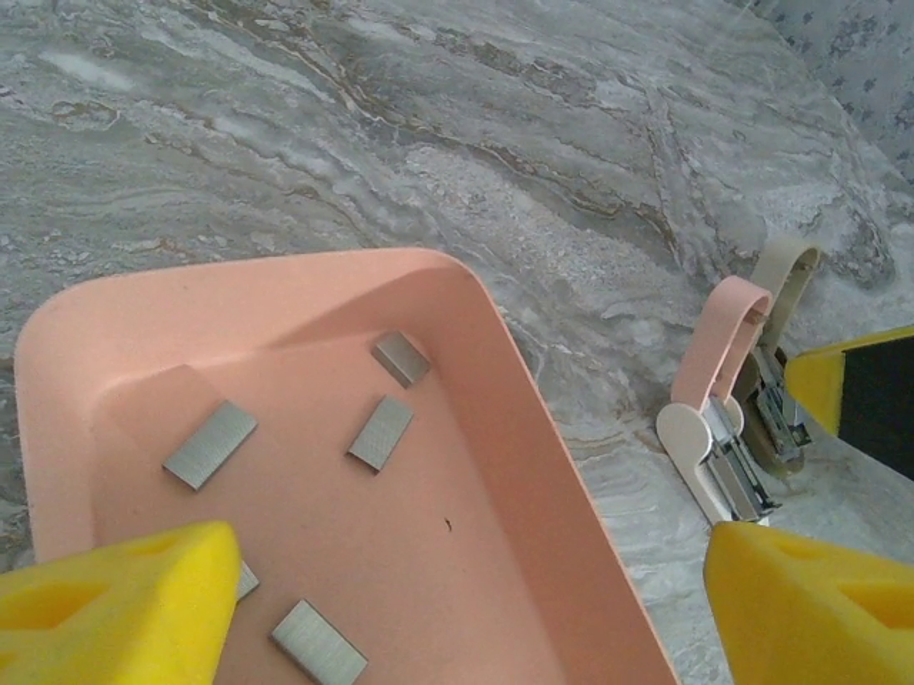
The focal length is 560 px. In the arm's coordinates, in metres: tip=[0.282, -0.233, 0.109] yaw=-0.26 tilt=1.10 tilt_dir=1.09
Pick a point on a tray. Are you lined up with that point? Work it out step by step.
Tray: at (503, 358)
Where the gripper would land, going straight down: (348, 627)
Gap right in the image ≈ 0.034 m
Gap up in the image ≈ 0.078 m
Image right, in the arm's axes = (cos(yaw), sin(yaw)) = (cos(-0.26), sin(-0.26)) = (0.966, -0.257)
Image up, in the arm's axes = (-sin(yaw), cos(yaw)) = (0.257, 0.966)
Move = gap right × image right + gap up × image up = 0.034 × (0.966, -0.257) + 0.078 × (0.257, 0.966) = (0.053, 0.067) m
Goal = tip + move = (0.282, -0.233) + (0.053, 0.067) = (0.335, -0.166) m
Distance to move = √(0.053² + 0.067²) = 0.085 m
Lined up (within 0.02 m)? 0.085 ≥ 0.02, so no
